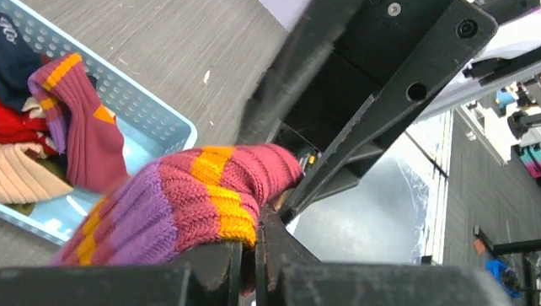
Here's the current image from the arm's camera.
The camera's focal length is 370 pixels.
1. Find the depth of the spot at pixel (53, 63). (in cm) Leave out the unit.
38.3
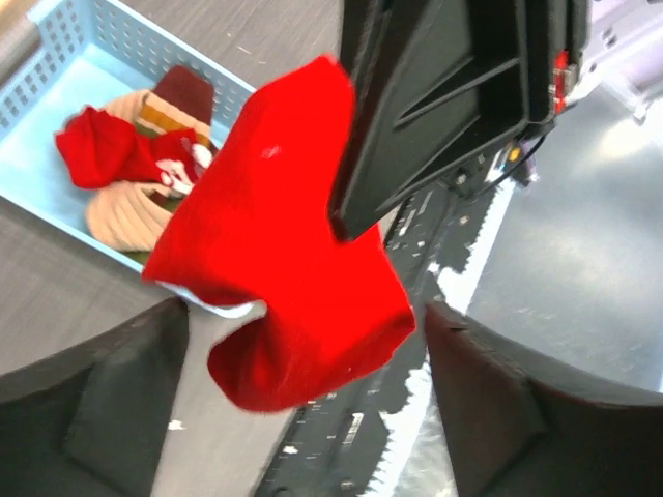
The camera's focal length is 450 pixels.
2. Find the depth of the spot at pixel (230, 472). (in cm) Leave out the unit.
43.4
